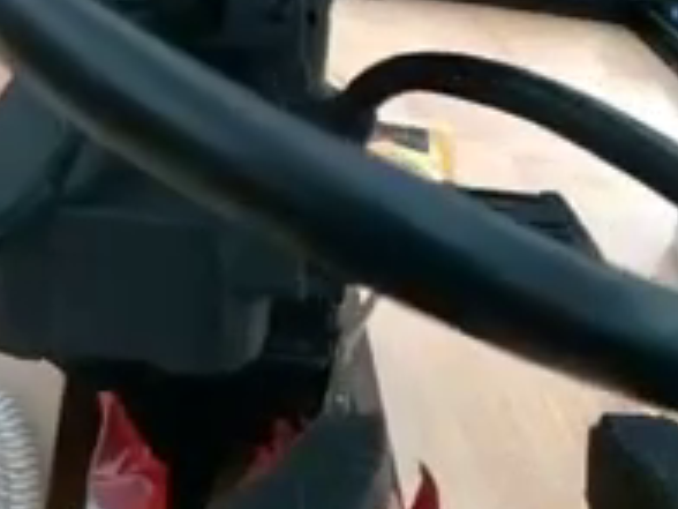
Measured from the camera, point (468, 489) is 33.3 cm away.
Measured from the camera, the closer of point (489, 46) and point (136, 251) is point (136, 251).
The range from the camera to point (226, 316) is 18.4 cm.
